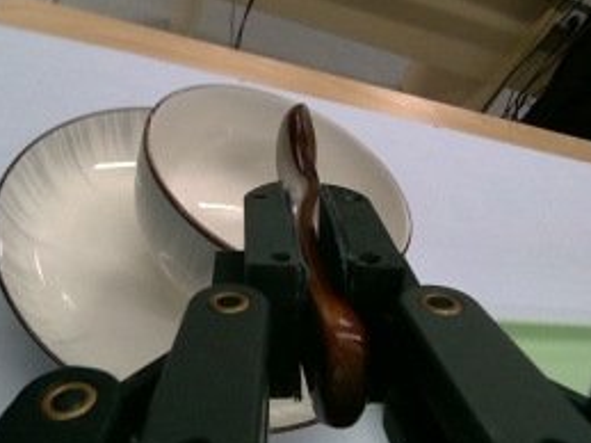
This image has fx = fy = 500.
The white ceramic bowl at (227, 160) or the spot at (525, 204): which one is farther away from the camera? the spot at (525, 204)
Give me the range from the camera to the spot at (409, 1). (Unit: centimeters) 157.4 cm
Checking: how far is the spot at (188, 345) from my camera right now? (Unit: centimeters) 6.5 cm
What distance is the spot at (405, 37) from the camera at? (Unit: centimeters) 166.5 cm
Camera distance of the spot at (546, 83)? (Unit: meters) 1.638 m
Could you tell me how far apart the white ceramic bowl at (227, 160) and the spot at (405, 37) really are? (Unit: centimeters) 158.4 cm
